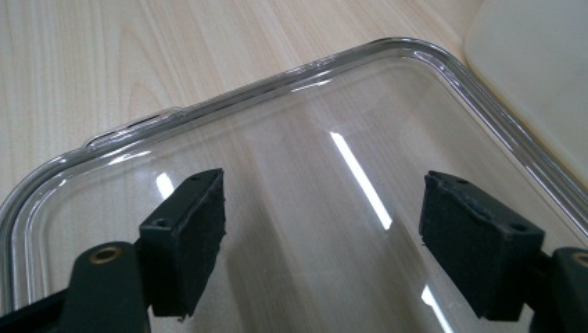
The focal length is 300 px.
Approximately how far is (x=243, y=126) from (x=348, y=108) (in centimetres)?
4.8

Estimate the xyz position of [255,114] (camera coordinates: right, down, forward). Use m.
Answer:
(-0.017, -0.024, 0.138)

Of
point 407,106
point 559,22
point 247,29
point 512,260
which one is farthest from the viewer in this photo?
point 247,29

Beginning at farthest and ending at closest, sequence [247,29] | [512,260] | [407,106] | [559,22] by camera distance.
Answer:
[247,29] → [407,106] → [559,22] → [512,260]

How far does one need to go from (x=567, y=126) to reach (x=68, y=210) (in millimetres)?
197

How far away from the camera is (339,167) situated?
125 mm

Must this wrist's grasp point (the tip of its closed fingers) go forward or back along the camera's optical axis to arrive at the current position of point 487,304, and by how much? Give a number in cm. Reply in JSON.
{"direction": "back", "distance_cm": 4.8}

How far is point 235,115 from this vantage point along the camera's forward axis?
138 millimetres

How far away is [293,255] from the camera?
4.31 inches

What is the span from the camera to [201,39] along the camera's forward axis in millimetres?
161

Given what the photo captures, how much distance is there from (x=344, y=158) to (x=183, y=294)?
0.082 m

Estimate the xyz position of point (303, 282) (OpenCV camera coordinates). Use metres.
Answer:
(0.003, 0.041, 0.105)

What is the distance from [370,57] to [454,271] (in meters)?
0.110

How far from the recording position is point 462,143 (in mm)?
127

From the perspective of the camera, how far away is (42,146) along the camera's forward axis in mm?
136

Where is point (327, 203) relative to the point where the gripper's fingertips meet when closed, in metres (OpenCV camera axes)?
(0.004, 0.008, 0.006)

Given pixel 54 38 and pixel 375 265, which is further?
pixel 54 38

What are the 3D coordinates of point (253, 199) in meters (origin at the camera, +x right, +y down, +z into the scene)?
(-0.016, 0.013, 0.120)

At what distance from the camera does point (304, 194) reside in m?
0.120

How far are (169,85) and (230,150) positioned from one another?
0.051 meters

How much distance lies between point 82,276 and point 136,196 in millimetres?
74

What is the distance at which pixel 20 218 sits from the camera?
12.0 centimetres

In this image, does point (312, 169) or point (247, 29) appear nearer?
point (312, 169)

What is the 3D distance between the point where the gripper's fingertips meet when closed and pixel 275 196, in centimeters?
1.9

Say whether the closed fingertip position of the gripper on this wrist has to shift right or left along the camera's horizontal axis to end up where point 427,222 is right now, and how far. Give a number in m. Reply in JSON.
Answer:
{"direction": "right", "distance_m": 0.030}

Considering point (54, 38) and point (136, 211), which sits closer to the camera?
point (136, 211)

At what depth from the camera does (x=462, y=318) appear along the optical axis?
3.87 inches
